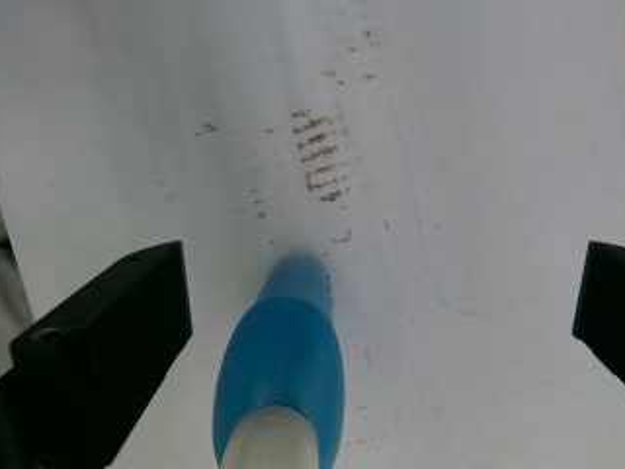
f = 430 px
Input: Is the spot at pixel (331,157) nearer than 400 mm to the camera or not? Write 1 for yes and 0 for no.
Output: 1
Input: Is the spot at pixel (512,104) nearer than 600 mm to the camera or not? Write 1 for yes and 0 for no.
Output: 1
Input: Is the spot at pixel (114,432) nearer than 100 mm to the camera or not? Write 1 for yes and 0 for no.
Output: 1
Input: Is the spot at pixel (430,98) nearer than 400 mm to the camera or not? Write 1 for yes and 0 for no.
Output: 1
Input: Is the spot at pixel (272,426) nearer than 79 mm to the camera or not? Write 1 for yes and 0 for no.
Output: 0
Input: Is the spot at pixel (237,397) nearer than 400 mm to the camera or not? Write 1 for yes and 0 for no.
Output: 1
